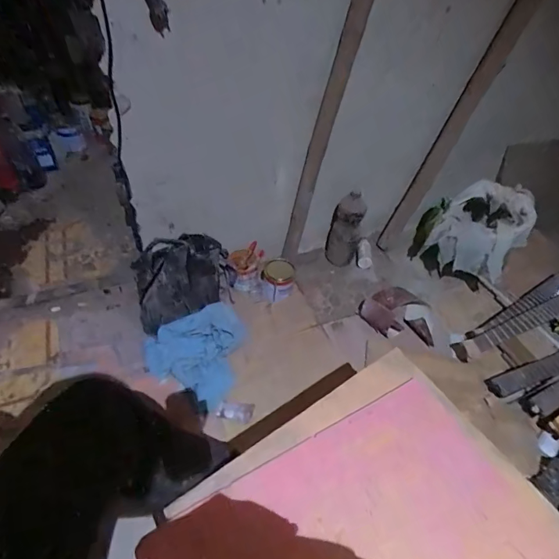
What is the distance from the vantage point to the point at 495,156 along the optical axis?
156.6 centimetres

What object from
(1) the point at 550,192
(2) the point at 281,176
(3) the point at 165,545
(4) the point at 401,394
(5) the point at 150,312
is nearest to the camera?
(3) the point at 165,545

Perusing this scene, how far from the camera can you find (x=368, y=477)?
643 mm

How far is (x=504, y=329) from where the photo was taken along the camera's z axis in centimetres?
131.3

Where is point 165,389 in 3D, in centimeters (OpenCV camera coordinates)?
(-32.7, 31.3, 116.0)

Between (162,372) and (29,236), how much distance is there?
0.796 meters

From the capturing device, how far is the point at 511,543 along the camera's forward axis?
1.940ft

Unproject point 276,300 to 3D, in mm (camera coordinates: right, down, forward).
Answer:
(-9, 73, 1398)

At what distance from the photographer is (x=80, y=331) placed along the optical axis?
1.264m

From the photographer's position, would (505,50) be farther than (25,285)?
No

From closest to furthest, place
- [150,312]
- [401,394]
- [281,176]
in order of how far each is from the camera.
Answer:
[401,394] → [150,312] → [281,176]

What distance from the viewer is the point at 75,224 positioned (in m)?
1.525

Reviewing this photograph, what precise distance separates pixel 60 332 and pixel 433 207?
4.626 feet

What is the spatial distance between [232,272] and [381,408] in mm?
794

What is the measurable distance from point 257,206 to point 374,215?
17.76 inches

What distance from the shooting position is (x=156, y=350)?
1213mm

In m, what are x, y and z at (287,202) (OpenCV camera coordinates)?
(0.028, -0.277, 1.461)

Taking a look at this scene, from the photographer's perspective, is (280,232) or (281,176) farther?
(280,232)

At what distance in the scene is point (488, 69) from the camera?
126.4 centimetres

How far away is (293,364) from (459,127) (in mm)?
984

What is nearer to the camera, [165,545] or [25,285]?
[165,545]

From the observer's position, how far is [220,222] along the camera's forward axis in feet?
4.916

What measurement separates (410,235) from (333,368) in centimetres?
72.2
